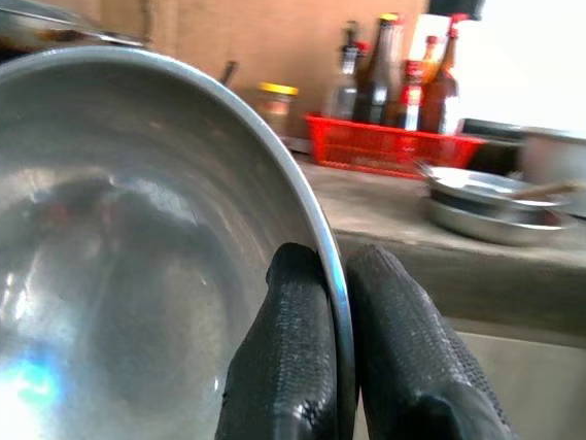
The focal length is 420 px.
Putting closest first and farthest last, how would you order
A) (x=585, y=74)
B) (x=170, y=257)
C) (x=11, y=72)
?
(x=11, y=72), (x=170, y=257), (x=585, y=74)

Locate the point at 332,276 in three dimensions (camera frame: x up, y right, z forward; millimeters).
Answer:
(-10, 7, 75)

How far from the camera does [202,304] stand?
12.2 centimetres

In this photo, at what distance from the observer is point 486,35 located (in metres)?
0.901

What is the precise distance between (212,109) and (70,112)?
0.160 feet

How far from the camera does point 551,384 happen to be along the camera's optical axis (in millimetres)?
450

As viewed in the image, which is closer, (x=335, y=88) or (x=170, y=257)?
(x=170, y=257)

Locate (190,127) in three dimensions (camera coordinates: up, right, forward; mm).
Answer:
(24, -27, 111)

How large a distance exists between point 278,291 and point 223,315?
0.053 meters

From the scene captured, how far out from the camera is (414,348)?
0.061 meters

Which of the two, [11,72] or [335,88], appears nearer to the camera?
[11,72]

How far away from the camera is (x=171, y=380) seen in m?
0.121

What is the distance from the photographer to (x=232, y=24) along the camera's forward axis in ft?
2.996

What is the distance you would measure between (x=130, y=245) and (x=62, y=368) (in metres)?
0.042

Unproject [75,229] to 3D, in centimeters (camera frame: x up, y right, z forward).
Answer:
(-0.3, -6.8, 13.2)

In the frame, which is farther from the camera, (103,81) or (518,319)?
(518,319)

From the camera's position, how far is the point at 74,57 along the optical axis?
98mm

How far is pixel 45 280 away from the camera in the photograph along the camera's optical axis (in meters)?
0.131

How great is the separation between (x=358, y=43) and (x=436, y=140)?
22.7cm

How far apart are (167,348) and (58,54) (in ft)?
0.270

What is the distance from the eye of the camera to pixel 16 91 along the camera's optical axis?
108mm

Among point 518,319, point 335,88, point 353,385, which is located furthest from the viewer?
point 335,88

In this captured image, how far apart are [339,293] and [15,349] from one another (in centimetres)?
10.9
